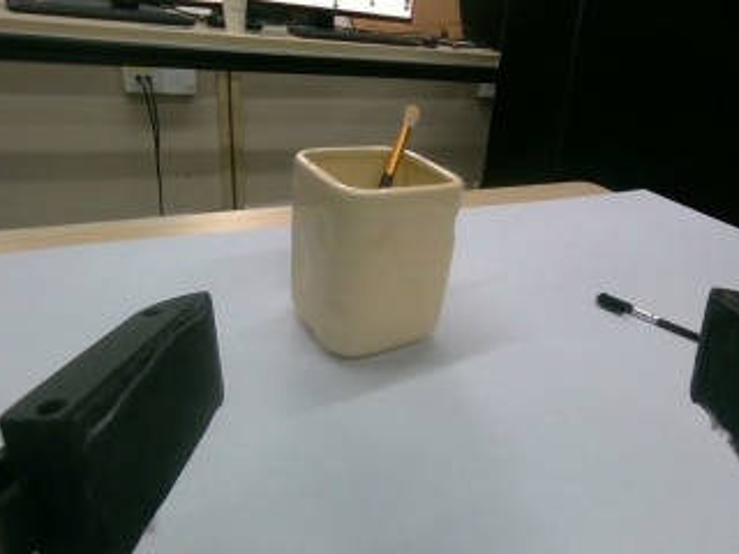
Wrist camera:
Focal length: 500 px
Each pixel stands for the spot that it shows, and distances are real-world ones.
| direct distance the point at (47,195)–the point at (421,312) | 131.8 cm |
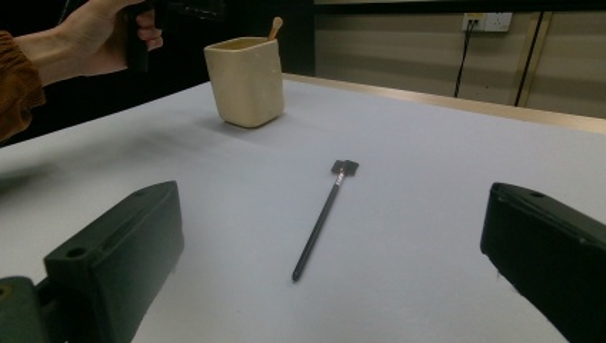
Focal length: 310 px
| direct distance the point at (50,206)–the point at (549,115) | 63.9 cm |
